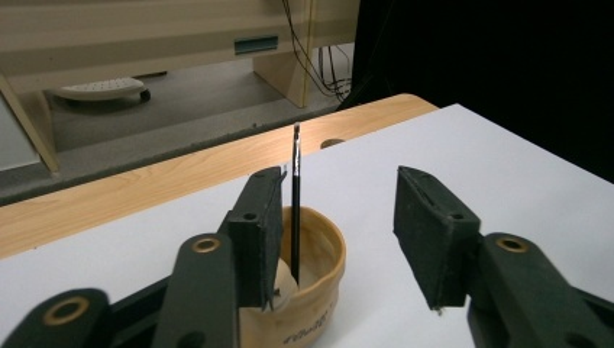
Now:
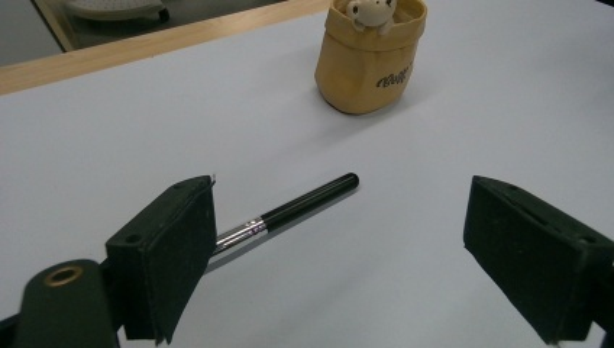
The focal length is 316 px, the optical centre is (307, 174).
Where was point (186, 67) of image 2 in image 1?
[73, 265]
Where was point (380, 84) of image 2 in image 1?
[288, 342]
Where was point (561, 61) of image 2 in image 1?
hidden
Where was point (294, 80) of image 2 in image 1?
hidden
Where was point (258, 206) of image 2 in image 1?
out of view
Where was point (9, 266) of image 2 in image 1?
out of view
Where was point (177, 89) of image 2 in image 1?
hidden
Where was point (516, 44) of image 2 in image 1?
hidden
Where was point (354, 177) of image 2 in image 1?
out of view
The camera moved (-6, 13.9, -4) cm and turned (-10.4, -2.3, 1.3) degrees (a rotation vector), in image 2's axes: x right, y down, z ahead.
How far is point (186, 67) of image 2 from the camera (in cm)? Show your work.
Match in image 1: (73, 265)
Lens distortion: small
Corrected for the turn = (73, 265) rotated by (10.4, 2.3, -1.3) degrees = (101, 208)
Disparity in y = 208 - 67 = 141 px
Pixels from centre = 208 - 174 = 34 px
Depth = (focal length * move down - pixels from centre * move ahead) / disparity = (316 * 13.9 - 34 * (-4)) / 141 = (4392.4 - (-136)) / 141 = 4528.4 / 141 = 32.1 cm
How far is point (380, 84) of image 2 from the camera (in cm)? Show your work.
Match in image 1: (288, 342)
Lens distortion: small
Corrected for the turn = (288, 342) rotated by (10.4, 2.3, -1.3) degrees = (305, 274)
Disparity in y = 274 - 84 = 190 px
Pixels from centre = 274 - 174 = 100 px
Depth = (focal length * move down - pixels from centre * move ahead) / disparity = (316 * 13.9 - 100 * (-4)) / 190 = (4392.4 - (-400)) / 190 = 4792.4 / 190 = 25.2 cm
